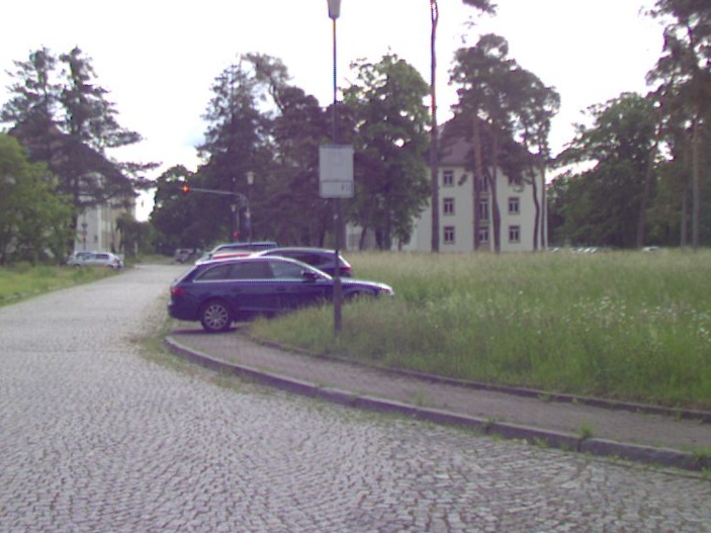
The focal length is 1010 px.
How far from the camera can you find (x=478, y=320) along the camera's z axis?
530 inches

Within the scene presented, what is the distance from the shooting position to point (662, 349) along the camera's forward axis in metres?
11.5

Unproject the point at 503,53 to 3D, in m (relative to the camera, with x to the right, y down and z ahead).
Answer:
(11.51, -16.41, 80.82)

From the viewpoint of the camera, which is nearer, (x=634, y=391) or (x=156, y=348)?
(x=634, y=391)

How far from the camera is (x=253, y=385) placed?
1259 cm

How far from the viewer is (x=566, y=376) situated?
11076 millimetres

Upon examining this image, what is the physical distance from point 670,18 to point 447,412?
6655 centimetres

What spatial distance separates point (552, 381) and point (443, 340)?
221 centimetres

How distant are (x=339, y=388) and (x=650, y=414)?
3681 mm

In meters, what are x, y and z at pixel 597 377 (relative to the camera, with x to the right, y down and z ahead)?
(2.45, 1.10, 10.69)

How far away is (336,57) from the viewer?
1489 centimetres

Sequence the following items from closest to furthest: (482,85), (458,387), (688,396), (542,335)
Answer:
(688,396), (458,387), (542,335), (482,85)

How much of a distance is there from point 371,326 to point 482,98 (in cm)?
6468

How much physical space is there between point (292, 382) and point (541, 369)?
2.99 m

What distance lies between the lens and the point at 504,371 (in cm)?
1159

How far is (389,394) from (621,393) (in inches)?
101

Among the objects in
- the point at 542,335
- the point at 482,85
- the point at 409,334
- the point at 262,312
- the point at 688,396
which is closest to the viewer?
the point at 688,396

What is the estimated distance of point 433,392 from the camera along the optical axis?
11489 millimetres

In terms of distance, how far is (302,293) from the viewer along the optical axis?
64.7ft

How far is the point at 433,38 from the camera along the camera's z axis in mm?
57475

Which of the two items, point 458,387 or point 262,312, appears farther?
point 262,312

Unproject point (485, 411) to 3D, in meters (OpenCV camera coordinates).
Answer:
(1.27, 1.39, 10.19)

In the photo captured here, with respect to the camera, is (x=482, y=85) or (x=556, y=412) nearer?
(x=556, y=412)
